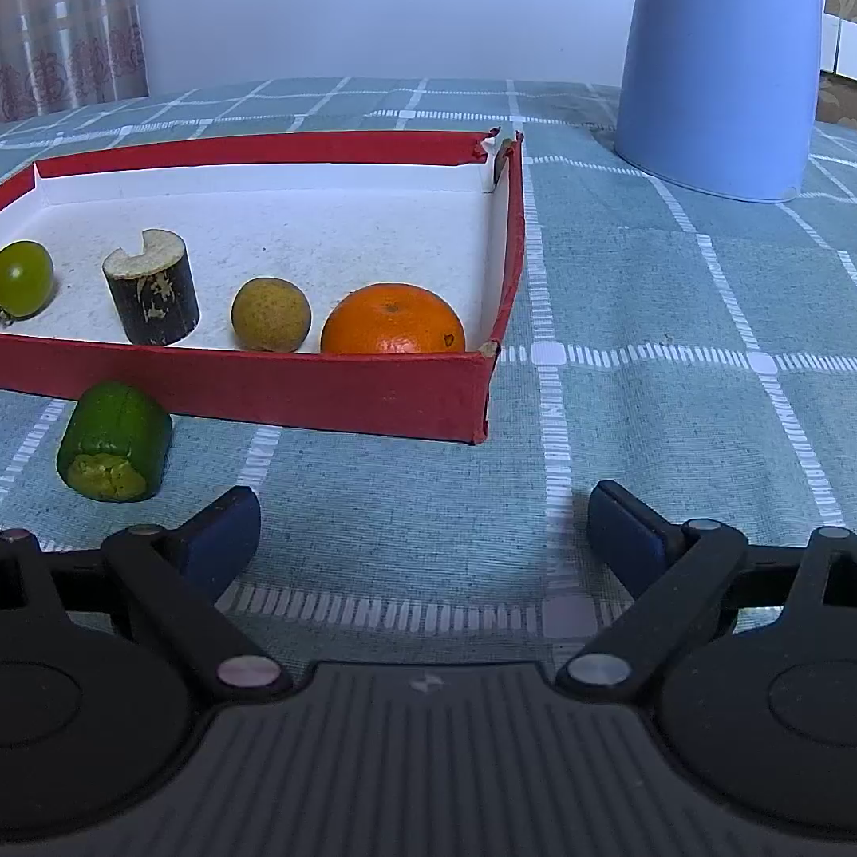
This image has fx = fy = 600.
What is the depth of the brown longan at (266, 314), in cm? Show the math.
Real size ≈ 2.9 cm
Endpoints: (230, 313), (311, 317)
Size in the image = √((311 − 230)² + (317 − 313)²) = 81 px
Distance from the camera = focal length × real size ÷ size in the image = 600 × 2.9 ÷ 81 = 21.5 cm
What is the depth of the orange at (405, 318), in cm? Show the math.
Real size ≈ 4.1 cm
Endpoints: (327, 320), (458, 317)
Size in the image = √((458 − 327)² + (320 − 317)²) = 131 px
Distance from the camera = focal length × real size ÷ size in the image = 600 × 4.1 ÷ 131 = 18.8 cm
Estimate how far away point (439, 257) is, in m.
0.27
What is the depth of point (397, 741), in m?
0.05
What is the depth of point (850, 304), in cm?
24.1
